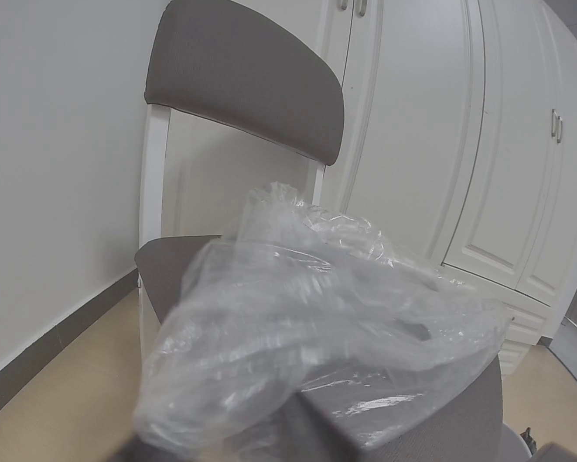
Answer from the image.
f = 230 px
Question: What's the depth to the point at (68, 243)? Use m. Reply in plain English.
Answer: In this image, the depth of the point at (68, 243) is roughly 0.417 m.

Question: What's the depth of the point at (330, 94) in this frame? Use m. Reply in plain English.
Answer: The image puts the point at (330, 94) at a depth of 0.430 m.

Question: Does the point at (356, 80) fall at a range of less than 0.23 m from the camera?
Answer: No

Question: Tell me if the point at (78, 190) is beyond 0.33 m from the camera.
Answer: Yes

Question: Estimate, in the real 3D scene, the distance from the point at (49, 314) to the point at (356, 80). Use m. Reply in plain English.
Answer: The vector from the point at (49, 314) to the point at (356, 80) has a length of 0.965 m.

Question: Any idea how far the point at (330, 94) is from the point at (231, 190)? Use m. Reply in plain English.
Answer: The point at (330, 94) and the point at (231, 190) sit about 0.306 m from each other.

